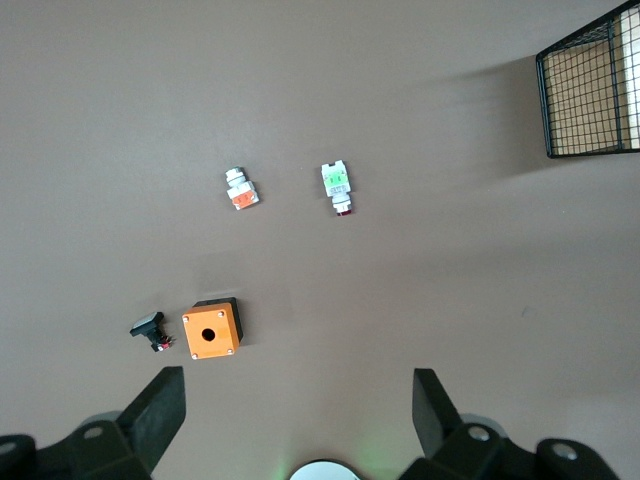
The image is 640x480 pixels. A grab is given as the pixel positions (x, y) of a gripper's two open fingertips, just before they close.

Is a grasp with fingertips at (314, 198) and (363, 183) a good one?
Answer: Yes

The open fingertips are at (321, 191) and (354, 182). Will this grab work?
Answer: Yes

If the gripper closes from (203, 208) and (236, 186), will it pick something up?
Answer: No

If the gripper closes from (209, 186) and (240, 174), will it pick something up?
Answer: No

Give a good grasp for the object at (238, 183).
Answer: [[226, 195], [258, 179]]

